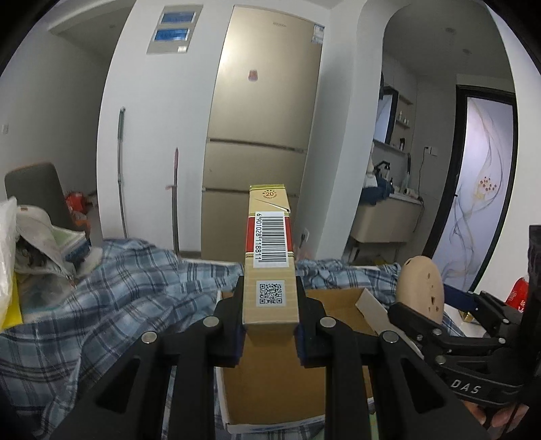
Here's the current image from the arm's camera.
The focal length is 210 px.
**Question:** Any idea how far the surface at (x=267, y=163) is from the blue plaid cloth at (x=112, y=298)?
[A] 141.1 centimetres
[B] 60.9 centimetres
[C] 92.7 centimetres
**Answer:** C

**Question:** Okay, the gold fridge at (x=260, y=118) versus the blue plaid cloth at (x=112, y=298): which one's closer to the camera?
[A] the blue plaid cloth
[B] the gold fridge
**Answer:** A

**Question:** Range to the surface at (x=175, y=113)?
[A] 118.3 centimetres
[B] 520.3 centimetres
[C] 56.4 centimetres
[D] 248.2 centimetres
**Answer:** A

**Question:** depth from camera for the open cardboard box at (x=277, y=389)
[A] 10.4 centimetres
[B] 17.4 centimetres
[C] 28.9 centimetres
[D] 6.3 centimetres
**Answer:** B

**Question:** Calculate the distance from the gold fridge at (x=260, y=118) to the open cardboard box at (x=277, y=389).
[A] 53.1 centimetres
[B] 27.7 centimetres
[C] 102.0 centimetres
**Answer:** C

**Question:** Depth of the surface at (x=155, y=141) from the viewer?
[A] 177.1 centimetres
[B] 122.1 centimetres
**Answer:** B

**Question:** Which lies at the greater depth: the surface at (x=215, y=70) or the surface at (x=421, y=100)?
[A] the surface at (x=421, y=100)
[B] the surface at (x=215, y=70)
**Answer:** A

